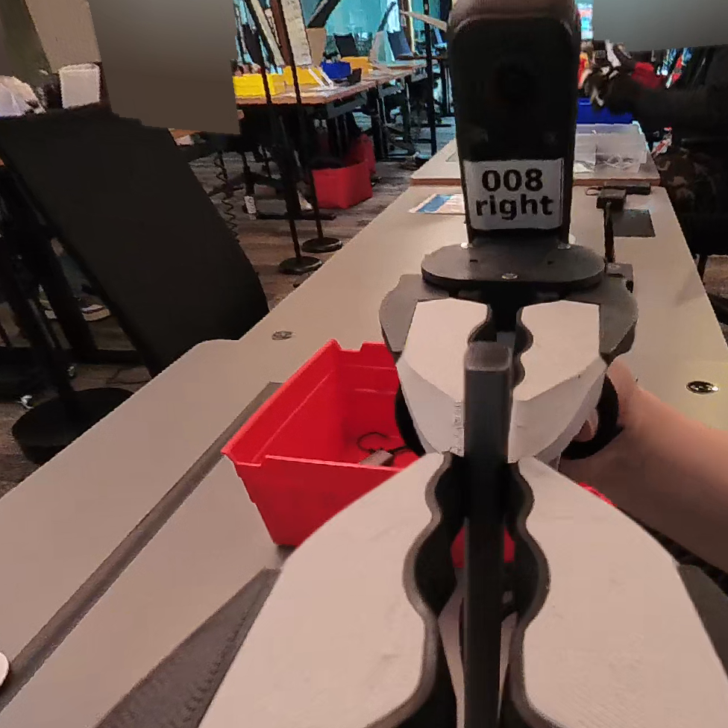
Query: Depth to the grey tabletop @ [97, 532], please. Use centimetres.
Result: 57.7
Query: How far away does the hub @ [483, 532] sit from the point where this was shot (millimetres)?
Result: 126
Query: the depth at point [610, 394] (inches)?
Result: 8.2
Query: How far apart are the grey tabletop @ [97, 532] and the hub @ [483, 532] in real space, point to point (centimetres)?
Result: 53.4
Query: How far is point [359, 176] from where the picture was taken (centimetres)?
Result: 494.6
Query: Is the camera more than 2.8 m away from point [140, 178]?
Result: No.
